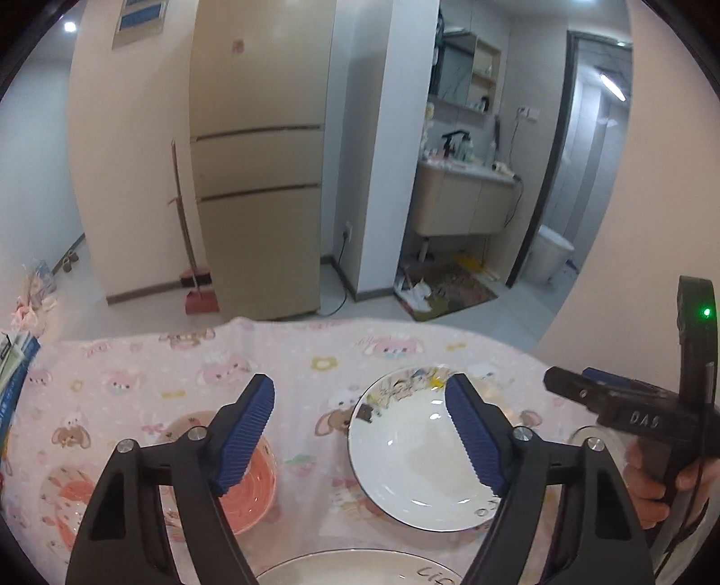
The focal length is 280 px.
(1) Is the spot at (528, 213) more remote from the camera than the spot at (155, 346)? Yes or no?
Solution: Yes
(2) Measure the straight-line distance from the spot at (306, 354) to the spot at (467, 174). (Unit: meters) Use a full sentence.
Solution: The segment joining the spot at (306, 354) and the spot at (467, 174) has a length of 1.41 m.
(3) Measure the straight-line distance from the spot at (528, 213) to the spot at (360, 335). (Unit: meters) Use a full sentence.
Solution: The real-world distance between the spot at (528, 213) and the spot at (360, 335) is approximately 1.85 m.
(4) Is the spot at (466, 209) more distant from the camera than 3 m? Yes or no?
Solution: No
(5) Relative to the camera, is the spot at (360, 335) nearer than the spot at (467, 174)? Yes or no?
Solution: Yes
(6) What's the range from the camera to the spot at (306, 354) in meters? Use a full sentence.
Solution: From where the picture was taken, the spot at (306, 354) is about 0.36 m away.
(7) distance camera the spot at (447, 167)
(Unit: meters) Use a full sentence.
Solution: Relative to the camera, the spot at (447, 167) sits at a depth of 1.26 m.
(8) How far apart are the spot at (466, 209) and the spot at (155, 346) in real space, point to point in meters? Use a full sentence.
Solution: The real-world distance between the spot at (466, 209) and the spot at (155, 346) is approximately 1.62 m.
